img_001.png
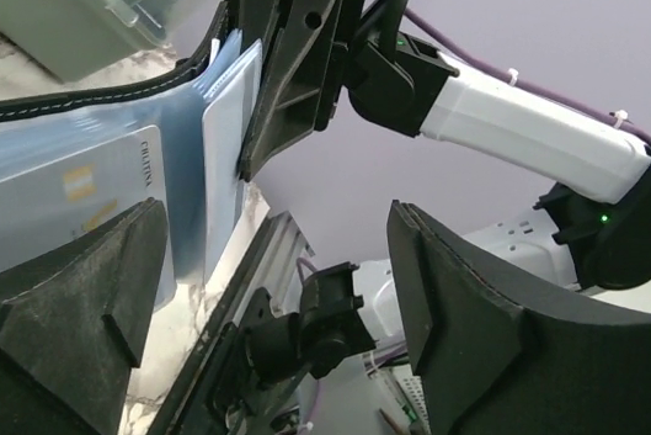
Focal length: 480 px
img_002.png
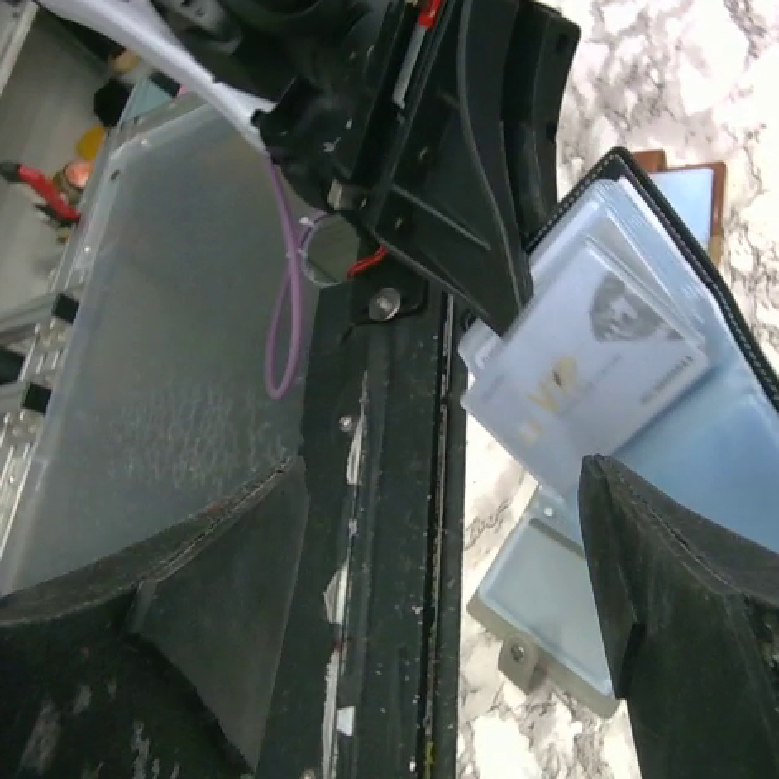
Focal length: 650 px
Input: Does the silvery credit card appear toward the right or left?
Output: Right
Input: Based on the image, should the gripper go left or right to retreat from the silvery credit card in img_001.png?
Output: Right
